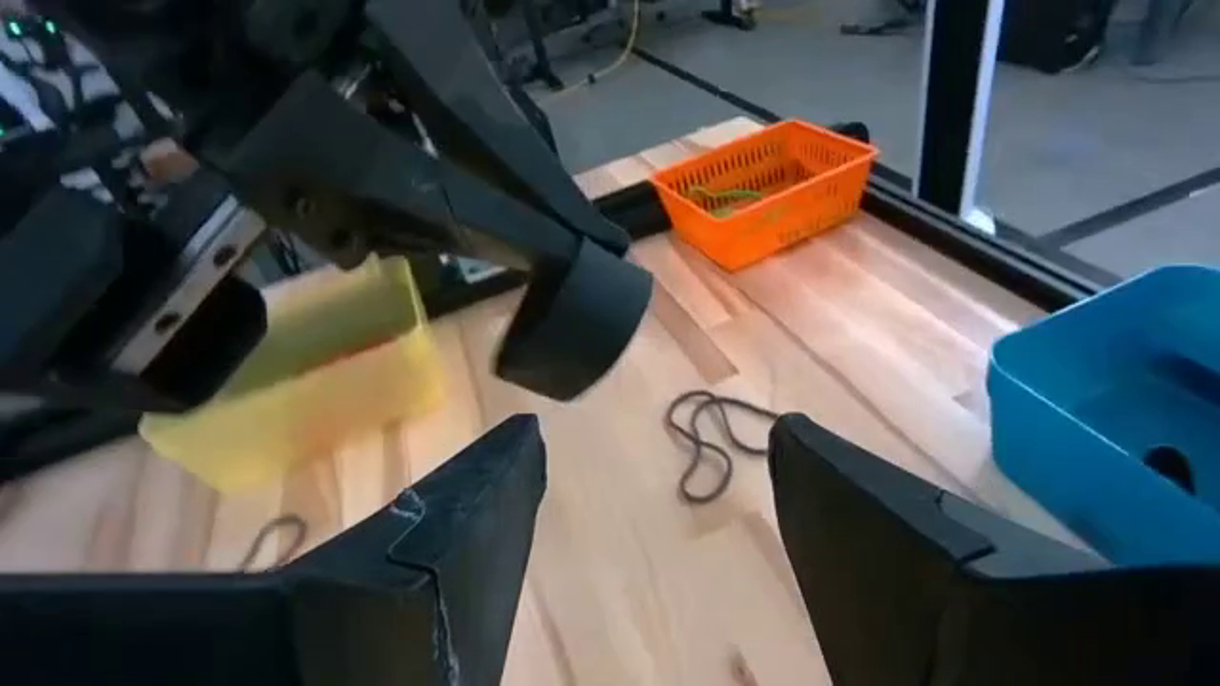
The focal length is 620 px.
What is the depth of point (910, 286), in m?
0.430
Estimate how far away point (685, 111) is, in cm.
308.0
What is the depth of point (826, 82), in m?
2.991
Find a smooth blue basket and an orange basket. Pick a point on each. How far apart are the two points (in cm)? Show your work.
Smooth blue basket: at (1102, 378), depth ≈ 32.4 cm
Orange basket: at (734, 225), depth ≈ 45.6 cm
Offset across the image ≈ 19.7 cm
Depth offset = 45.6 − 32.4 = 13.2 cm
Straight-line distance = √(offset across the image² + depth offset²) = √(19.7² + 13.2²) = 23.7 cm
